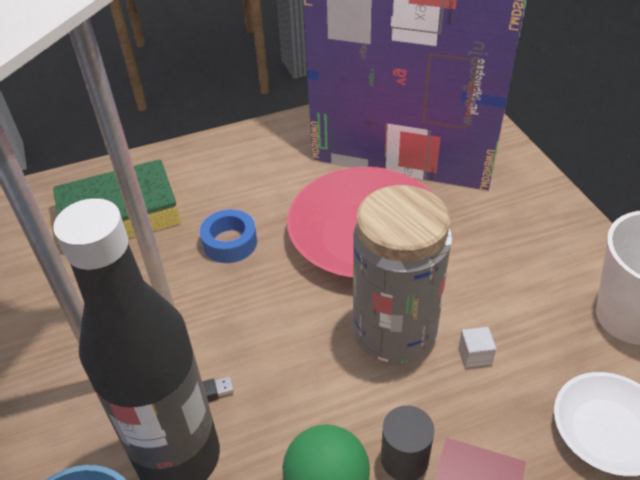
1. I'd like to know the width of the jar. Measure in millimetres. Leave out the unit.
63
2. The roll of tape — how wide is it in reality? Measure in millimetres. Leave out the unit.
49
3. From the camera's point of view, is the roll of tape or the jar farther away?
roll of tape
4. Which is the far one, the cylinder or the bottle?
cylinder
